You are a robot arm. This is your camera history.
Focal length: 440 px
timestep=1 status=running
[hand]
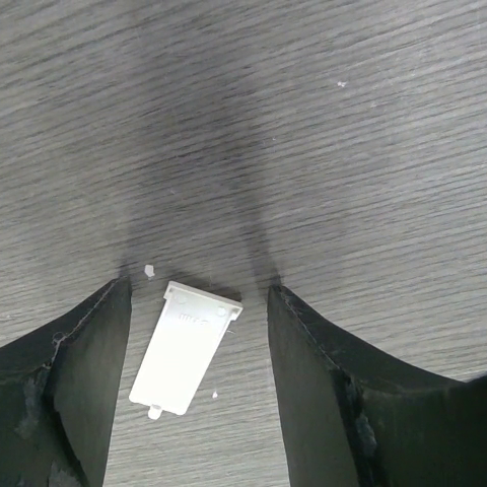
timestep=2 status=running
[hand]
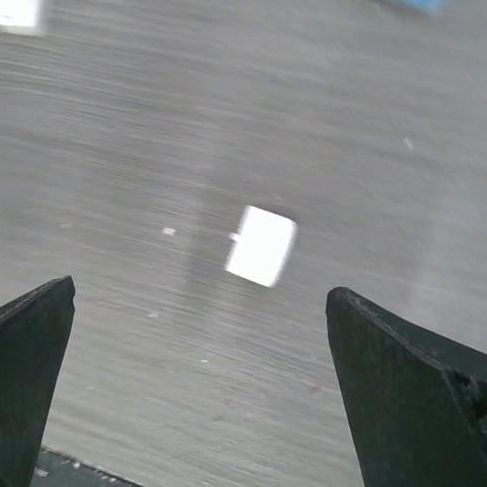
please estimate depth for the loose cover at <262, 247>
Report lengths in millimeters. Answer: 308 millimeters
